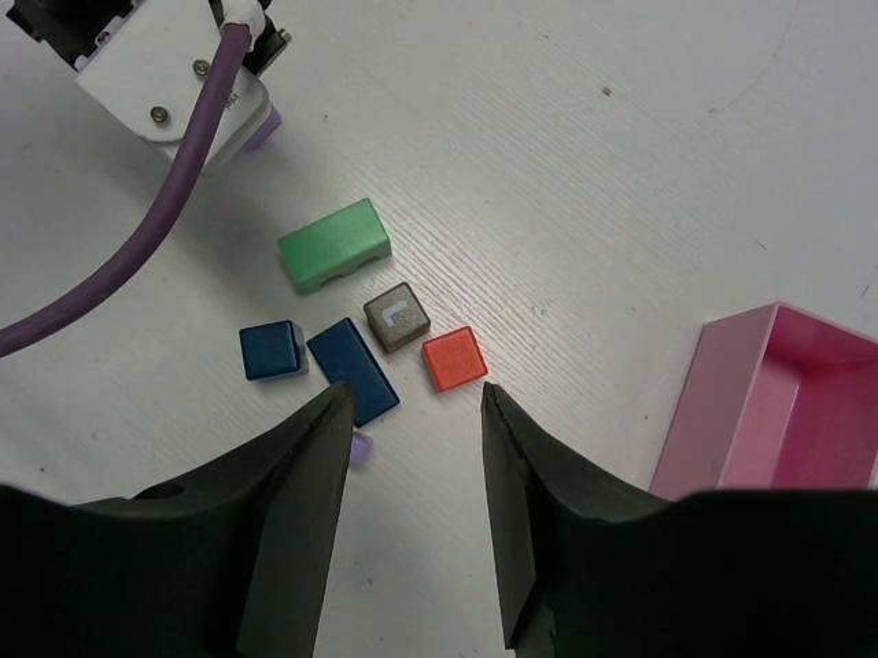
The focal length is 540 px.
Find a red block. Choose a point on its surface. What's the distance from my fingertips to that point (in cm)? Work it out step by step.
Where the fingertips would meet: at (416, 397), depth ≈ 14.9 cm
Red block: at (456, 362), depth ≈ 30.3 cm
Forward = object depth − fingertip depth = 30.3 − 14.9 = 15.4 cm
Right of the fingertips ≈ 1.6 cm
Down from the fingertips ≈ -0.2 cm
Distance = √(forward² + right² + down²) = √(15.4² + 1.6² + (-0.2)²) = 15.5 cm
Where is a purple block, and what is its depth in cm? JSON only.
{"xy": [364, 439], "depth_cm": 30.2}
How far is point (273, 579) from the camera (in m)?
0.081
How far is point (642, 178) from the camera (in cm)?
35.2
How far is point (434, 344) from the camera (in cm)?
30.4
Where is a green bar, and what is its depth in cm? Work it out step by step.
Pixel: (327, 250)
Opposite edges: (289, 268), (382, 224)
Span in pixels = √((382 − 289)² + (268 − 224)²) = 103 px
True span ≈ 5.9 cm
Depth = focal length × true span / span in pixels = 540 × 5.9 / 103 = 30.9 cm
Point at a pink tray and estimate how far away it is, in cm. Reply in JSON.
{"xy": [778, 400], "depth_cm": 33.6}
